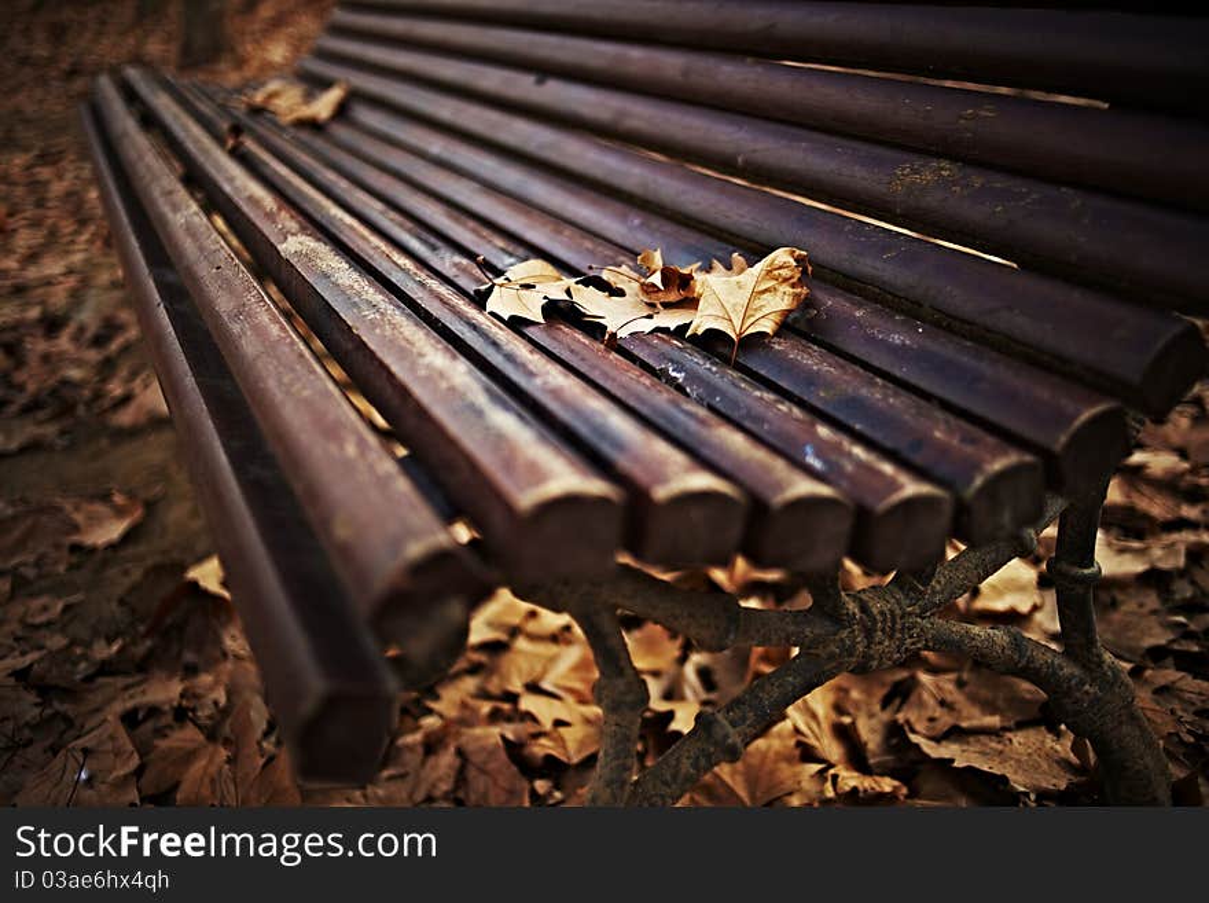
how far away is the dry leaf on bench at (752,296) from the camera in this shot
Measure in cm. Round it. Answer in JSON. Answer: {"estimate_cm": 85}
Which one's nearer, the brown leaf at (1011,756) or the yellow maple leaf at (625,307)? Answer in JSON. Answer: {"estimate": "yellow maple leaf"}
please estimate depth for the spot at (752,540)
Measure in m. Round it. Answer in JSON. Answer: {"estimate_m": 0.66}
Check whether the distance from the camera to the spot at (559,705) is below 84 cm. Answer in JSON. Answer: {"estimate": false}
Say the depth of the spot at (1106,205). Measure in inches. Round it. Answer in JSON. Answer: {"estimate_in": 31}
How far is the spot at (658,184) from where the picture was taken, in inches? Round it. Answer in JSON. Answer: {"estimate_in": 42}
